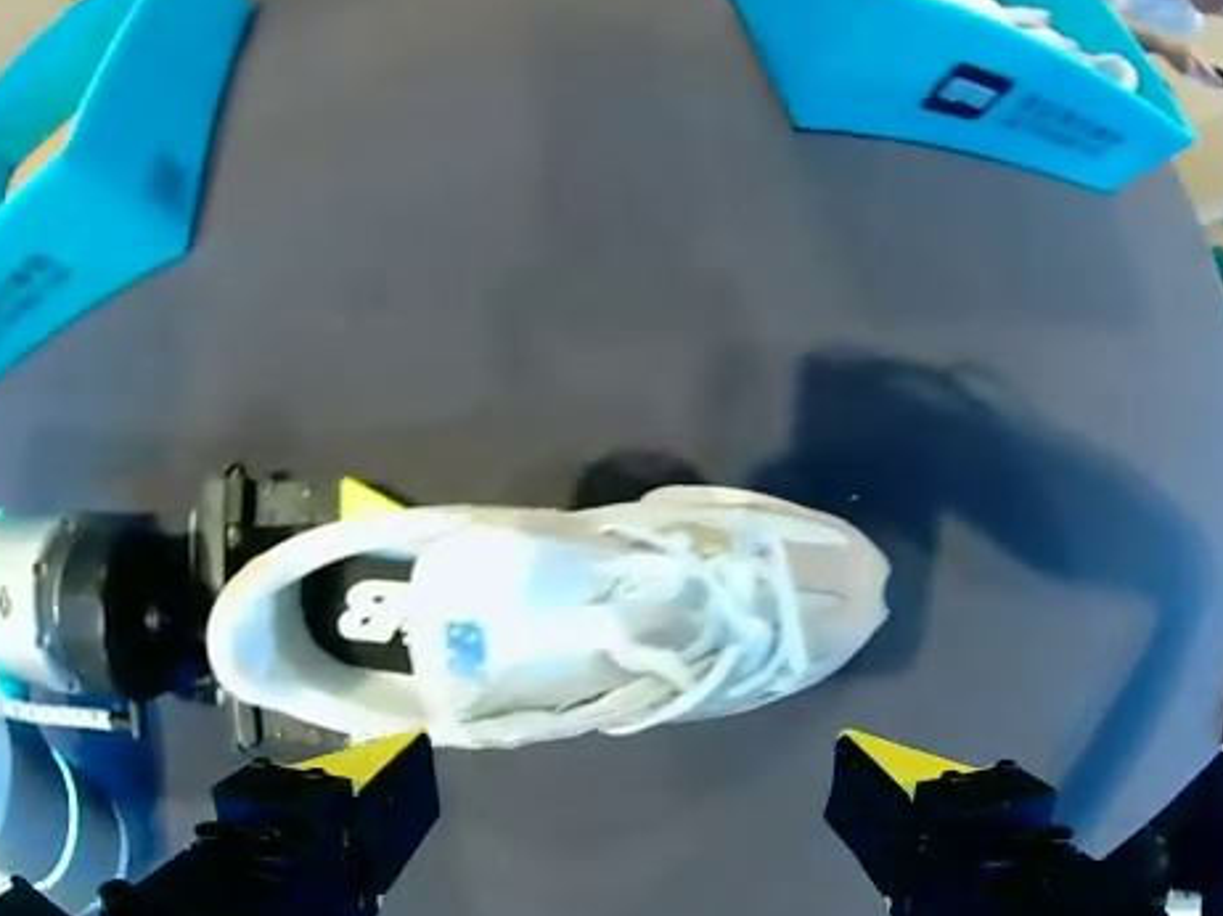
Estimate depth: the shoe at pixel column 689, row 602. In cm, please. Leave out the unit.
19.5
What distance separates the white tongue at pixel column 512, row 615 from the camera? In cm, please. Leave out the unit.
18.0
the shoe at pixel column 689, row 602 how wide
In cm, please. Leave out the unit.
7.8
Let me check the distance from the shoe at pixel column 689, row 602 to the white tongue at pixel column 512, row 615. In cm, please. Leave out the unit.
6.2
